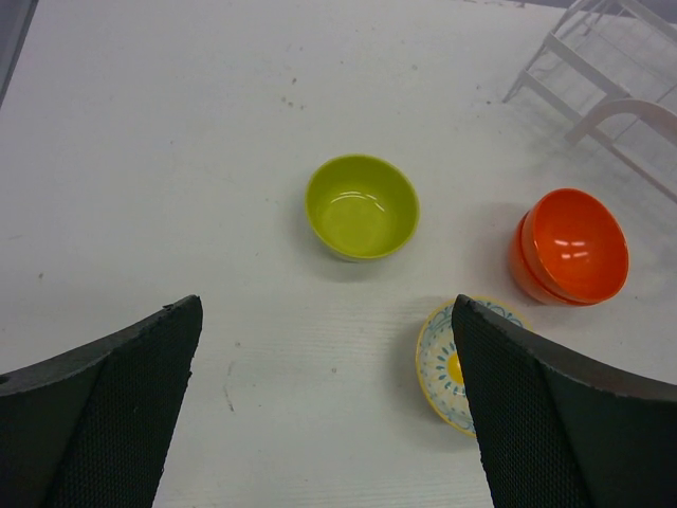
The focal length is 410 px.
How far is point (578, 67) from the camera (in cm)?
45.1
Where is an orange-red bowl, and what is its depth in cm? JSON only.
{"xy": [574, 248], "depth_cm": 42.9}
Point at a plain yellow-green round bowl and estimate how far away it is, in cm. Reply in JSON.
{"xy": [361, 201], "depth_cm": 44.3}
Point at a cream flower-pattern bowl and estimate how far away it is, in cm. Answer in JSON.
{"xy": [438, 367], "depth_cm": 39.9}
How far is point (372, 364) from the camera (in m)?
0.39
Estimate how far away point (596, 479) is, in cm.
6.7
